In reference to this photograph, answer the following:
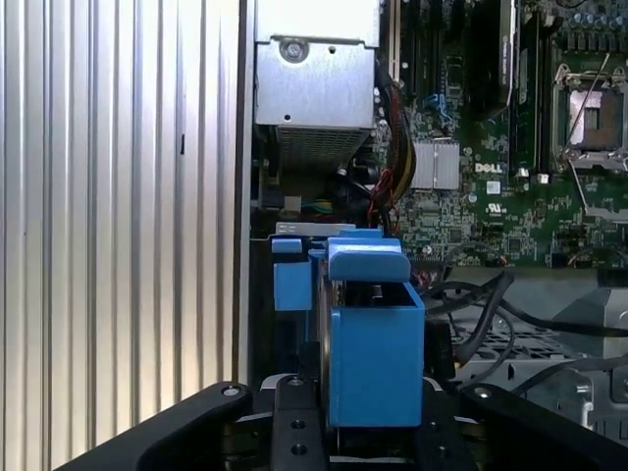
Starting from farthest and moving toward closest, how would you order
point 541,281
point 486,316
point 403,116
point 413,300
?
point 541,281 > point 403,116 > point 486,316 > point 413,300

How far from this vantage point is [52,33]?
35.1cm

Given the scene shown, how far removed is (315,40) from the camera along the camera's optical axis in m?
0.204

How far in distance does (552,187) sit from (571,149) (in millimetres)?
39

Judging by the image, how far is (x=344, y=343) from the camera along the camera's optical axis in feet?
0.304

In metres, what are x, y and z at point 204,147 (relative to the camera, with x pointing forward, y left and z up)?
(0.365, 0.102, 0.088)

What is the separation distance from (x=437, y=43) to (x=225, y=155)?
0.222 metres

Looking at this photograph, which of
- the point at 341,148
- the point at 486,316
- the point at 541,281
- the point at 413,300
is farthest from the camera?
the point at 541,281

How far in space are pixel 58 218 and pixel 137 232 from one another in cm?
7.1

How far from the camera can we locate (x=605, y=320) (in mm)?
285

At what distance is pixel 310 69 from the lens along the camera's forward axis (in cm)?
20.4

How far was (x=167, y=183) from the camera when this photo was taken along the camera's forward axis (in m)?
0.361

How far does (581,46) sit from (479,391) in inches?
15.76

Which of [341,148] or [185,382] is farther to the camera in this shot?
[185,382]

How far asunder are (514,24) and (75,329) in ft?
1.463

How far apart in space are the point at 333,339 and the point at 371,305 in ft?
0.046

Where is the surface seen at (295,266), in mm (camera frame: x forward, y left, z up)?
(212, 9, -14)

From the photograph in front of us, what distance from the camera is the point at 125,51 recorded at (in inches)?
14.05

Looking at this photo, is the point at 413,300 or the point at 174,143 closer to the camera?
the point at 413,300

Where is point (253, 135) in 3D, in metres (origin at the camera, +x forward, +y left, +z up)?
(0.210, 0.032, 0.057)

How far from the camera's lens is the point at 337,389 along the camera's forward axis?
93 mm

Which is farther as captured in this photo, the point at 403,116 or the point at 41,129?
the point at 41,129

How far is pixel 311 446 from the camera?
0.083 metres
